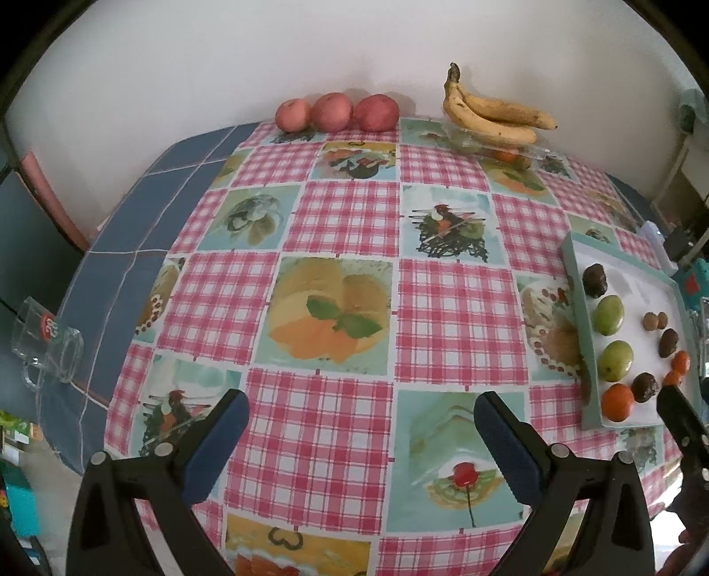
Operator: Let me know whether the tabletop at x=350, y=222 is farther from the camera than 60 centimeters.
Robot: nope
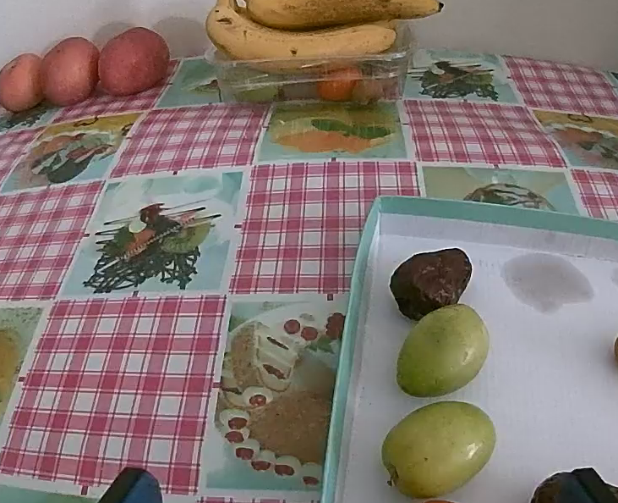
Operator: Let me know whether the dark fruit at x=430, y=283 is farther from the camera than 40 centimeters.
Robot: nope
